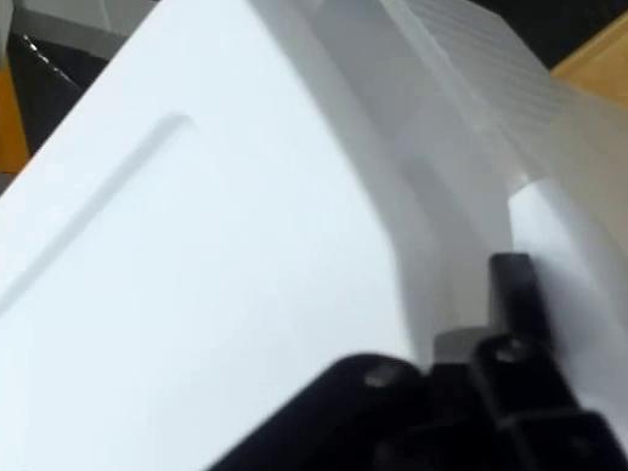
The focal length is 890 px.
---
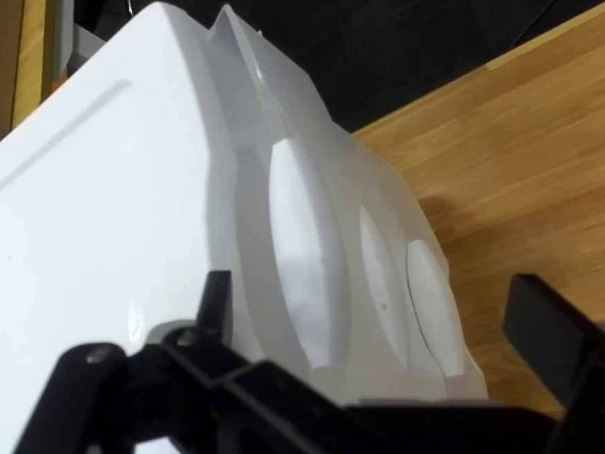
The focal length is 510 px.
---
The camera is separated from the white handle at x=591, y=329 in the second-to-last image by 15.8 cm.
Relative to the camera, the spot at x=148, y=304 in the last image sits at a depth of 20.0 cm.
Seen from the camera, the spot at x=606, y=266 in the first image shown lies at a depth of 16.0 cm.
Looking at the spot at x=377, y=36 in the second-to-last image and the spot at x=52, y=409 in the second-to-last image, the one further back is the spot at x=52, y=409 in the second-to-last image.
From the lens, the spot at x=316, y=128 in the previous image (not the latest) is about 19.3 cm away.
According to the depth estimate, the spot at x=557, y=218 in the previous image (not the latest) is 16.6 cm from the camera.
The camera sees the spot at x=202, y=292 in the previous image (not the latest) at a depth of 22.9 cm.
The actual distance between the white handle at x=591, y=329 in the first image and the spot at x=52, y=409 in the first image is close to 17.7 cm.
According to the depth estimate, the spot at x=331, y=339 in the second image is 16.9 cm from the camera.
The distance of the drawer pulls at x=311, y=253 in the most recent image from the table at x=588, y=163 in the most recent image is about 32.1 cm.
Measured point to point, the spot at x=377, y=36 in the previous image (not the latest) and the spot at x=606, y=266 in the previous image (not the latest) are 8.5 cm apart.
